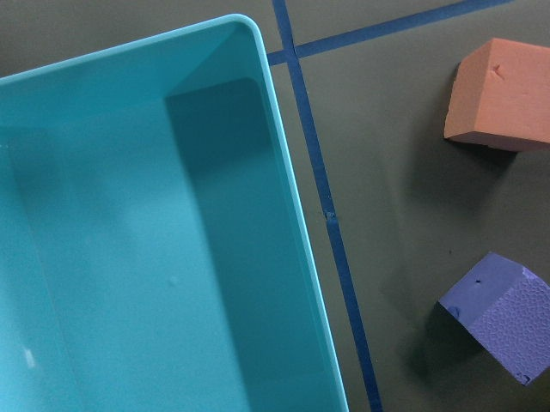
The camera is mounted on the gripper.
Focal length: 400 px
Estimate the camera's range to point (470, 342). Answer in mm.
337 millimetres
How far are point (29, 210) and point (58, 305) from each other, in mm?
86 millimetres
Range to point (309, 348), in mm?
345 millimetres
